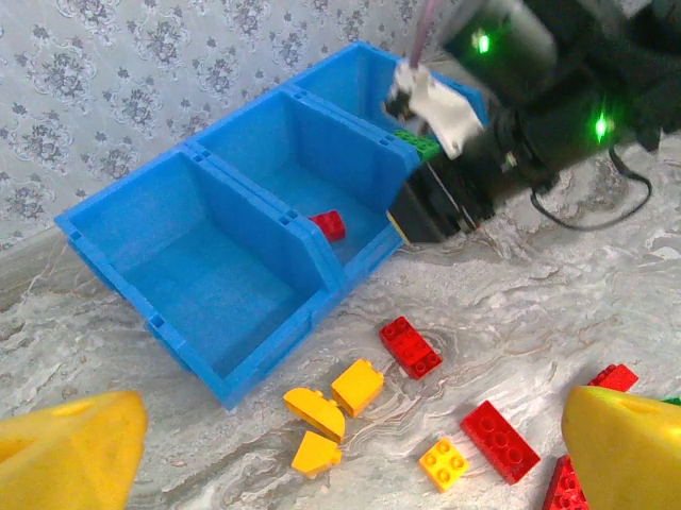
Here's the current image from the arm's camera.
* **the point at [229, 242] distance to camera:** 51.9 centimetres
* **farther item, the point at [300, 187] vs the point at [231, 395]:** The point at [300, 187]
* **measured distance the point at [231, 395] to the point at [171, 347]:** 6.5 centimetres
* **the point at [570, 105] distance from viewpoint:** 23.8 centimetres
